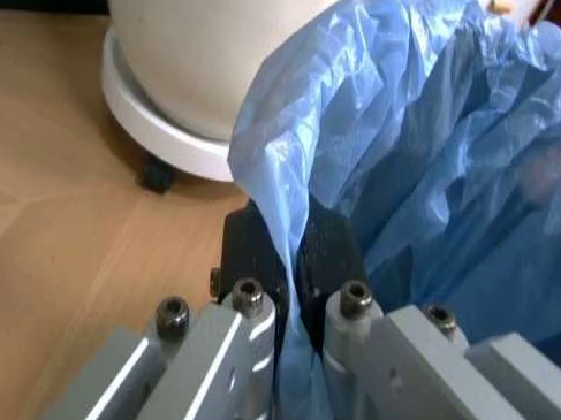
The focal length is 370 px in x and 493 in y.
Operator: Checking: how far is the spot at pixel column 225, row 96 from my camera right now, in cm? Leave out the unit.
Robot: 54.1
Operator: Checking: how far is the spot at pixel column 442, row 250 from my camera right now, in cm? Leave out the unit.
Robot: 20.4
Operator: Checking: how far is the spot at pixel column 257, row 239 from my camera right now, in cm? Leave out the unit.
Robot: 11.0
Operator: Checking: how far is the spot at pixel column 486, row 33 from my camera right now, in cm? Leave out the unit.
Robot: 17.1
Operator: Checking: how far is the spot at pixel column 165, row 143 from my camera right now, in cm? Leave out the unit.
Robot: 58.2
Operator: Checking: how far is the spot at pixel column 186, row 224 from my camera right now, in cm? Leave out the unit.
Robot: 63.1
